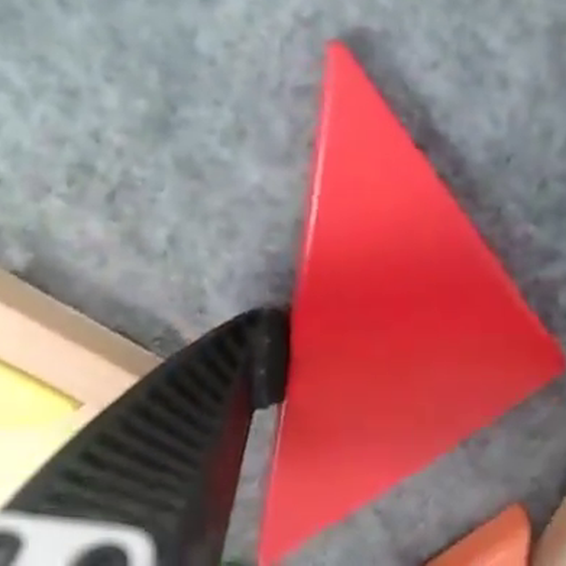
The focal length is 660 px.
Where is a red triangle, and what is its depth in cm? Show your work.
Position in the image: (420, 342)
Edges: (295, 303), (550, 338)
Size in the image = √((550 − 295)² + (338 − 303)²) = 257 px
Actual size ≈ 4.5 cm
Depth = focal length × actual size ÷ size in the image = 660 × 4.5 ÷ 257 = 11.6 cm
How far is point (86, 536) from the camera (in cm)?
7.2
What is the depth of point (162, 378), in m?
0.097
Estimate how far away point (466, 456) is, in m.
0.128
